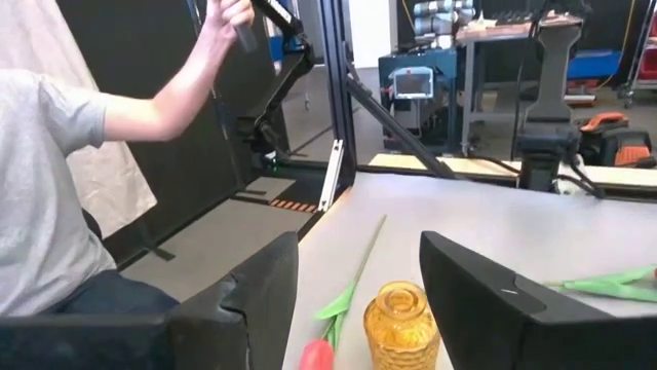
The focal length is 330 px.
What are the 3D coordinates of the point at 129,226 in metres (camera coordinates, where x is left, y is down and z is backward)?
(1.189, 0.238, -1.957)

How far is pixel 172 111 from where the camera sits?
2.001 feet

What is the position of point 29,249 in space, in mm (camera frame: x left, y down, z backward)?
(482, 101, -527)

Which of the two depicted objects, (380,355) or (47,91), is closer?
(380,355)

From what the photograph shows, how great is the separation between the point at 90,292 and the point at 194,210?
184.8cm

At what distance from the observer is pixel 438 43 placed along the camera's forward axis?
2.37 metres

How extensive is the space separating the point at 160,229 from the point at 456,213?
2.04m

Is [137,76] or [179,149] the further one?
[179,149]

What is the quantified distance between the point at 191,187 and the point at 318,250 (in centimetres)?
202.0

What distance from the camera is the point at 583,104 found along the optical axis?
132.98 inches

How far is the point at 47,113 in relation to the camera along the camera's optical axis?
0.54m

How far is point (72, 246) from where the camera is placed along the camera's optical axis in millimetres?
585

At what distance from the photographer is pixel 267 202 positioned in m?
2.46

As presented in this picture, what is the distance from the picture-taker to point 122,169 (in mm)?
1855

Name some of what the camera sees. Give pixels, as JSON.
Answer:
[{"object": "person", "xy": [62, 154]}]

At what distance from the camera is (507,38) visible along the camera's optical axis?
7.163 ft

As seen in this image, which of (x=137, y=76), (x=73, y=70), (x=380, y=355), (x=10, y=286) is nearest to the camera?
(x=380, y=355)

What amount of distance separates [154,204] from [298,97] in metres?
2.41
